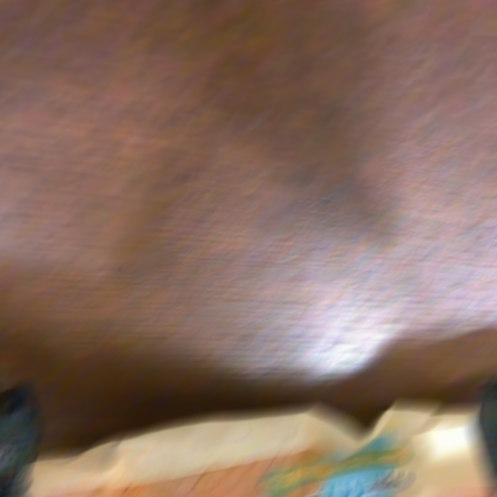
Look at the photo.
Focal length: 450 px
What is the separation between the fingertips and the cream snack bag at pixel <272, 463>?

The cream snack bag at pixel <272, 463> is 3.1 centimetres away.

